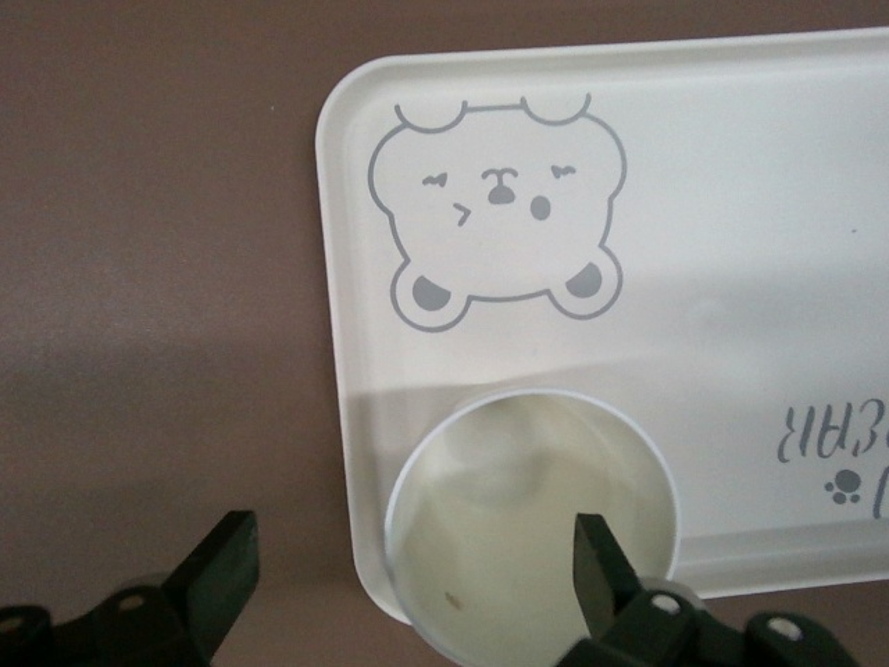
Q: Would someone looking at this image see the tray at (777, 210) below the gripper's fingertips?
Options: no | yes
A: no
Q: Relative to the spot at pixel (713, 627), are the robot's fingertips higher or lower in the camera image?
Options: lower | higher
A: higher
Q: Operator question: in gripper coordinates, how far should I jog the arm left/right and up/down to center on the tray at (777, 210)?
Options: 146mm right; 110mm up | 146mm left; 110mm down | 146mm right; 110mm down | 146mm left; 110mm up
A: 146mm right; 110mm up
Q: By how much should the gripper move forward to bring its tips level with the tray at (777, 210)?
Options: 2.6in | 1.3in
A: 2.6in
